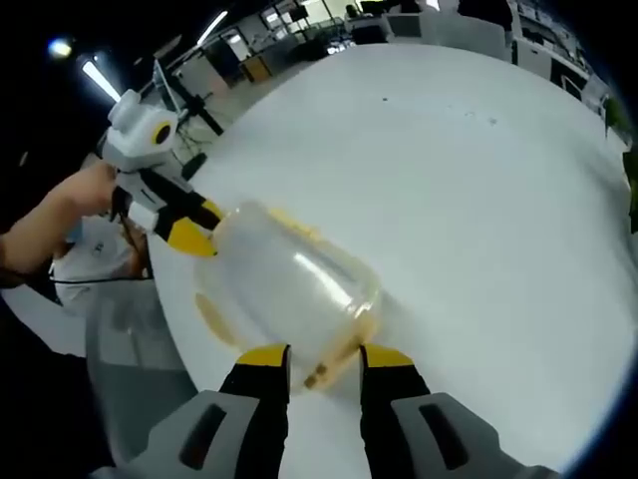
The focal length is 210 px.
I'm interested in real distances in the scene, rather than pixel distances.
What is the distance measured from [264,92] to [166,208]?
12.914 feet

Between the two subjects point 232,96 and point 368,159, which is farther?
point 232,96

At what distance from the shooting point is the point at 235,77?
3.83 meters

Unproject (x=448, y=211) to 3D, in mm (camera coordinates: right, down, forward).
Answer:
(139, -38, 202)

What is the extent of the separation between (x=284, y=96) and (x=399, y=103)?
1.293ft

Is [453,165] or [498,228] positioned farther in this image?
[453,165]

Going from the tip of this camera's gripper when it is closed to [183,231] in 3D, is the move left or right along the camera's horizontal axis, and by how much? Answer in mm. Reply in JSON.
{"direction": "left", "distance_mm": 138}

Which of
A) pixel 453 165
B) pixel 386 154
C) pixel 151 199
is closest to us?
pixel 151 199

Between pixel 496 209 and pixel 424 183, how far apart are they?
97mm

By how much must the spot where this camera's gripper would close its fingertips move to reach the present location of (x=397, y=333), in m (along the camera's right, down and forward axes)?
(0.057, 0.026, 0.046)

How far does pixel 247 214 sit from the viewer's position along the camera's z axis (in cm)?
20.4

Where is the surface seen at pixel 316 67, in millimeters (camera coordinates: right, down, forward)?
(-24, -706, 616)

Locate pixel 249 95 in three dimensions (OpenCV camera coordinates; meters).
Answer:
(-1.419, -2.925, 3.172)

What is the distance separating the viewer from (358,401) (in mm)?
156

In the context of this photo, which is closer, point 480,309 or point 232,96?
point 480,309

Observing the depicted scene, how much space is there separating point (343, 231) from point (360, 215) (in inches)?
1.09

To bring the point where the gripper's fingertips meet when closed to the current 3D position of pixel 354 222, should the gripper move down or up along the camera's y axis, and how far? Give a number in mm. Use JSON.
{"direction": "up", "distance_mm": 82}

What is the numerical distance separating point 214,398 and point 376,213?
0.23 meters

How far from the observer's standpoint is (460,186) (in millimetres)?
207

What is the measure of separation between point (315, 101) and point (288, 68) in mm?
4642

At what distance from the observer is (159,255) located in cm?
40.6

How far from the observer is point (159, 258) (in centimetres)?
40.1

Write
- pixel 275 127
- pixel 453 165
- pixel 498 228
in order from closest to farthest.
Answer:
pixel 498 228, pixel 453 165, pixel 275 127

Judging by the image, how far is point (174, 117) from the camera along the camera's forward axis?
156mm

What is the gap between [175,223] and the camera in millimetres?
160

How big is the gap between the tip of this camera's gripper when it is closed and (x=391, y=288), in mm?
87

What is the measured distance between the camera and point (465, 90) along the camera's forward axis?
27.8 centimetres
